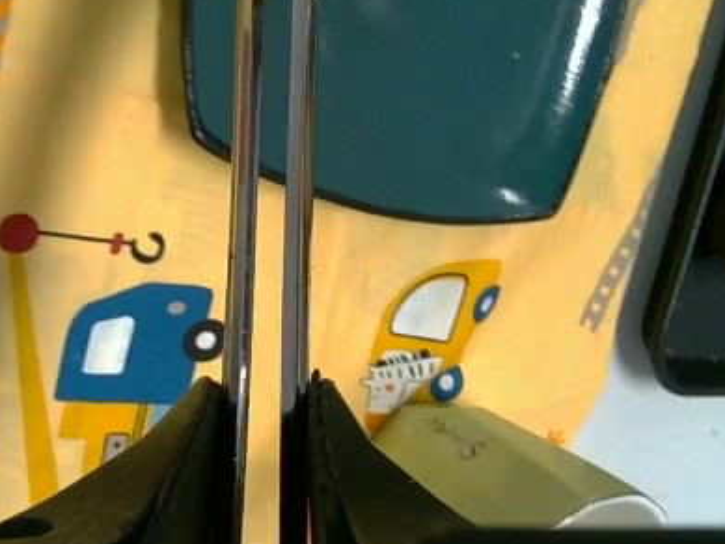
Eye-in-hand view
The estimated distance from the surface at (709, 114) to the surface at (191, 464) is 0.357 metres.
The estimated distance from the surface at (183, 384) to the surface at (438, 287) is 0.118 metres.
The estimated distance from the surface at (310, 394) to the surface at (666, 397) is 0.356 metres.
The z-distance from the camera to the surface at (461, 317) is 0.334 metres.
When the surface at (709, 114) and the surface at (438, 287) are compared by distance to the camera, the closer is the surface at (438, 287).
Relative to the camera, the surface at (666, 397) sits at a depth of 0.435 metres.
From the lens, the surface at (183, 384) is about 0.278 metres away.
